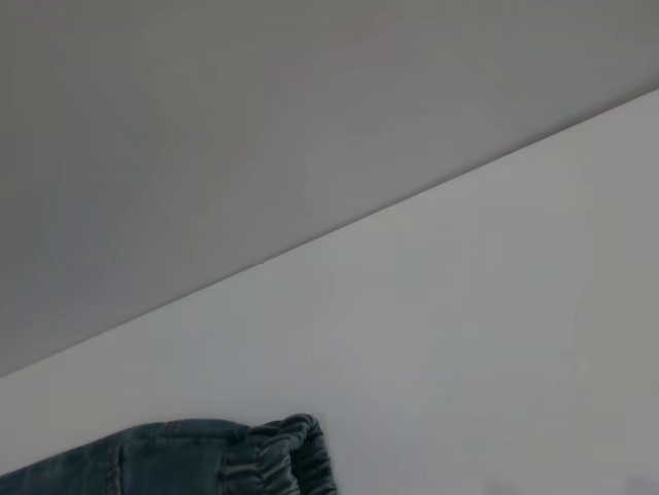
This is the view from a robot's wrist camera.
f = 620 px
**Question:** Is the waistband at (x=279, y=454) less than 0.2 m out from the lens?
**Answer:** No.

**Question:** In three-dimensional space, how far apart are the waistband at (x=279, y=454) and the spot at pixel (x=315, y=129), in meters? A rough figure will do. Use a full sentence.
**Answer:** The distance from the waistband at (x=279, y=454) to the spot at pixel (x=315, y=129) is 0.18 m.

**Question:** Distance of the spot at pixel (x=302, y=242) from the lens, in meters? A rough figure will do. Use a full sentence.
**Answer:** Seen from the camera, the spot at pixel (x=302, y=242) lies at a depth of 0.44 m.

**Question:** Distance from camera to the spot at pixel (x=131, y=474): does it exceed 0.52 m?
**Answer:** No.

**Question:** Tell me the distance from the viewpoint to the spot at pixel (x=211, y=215). Use meters. A rough figure will do. Use a full sentence.
**Answer:** The camera sees the spot at pixel (x=211, y=215) at a depth of 0.39 m.

**Question:** Estimate the camera's range to the spot at pixel (x=340, y=260). Use meters. A rough figure will do. Use a full sentence.
**Answer:** The spot at pixel (x=340, y=260) lies at roughly 0.41 m from the camera.

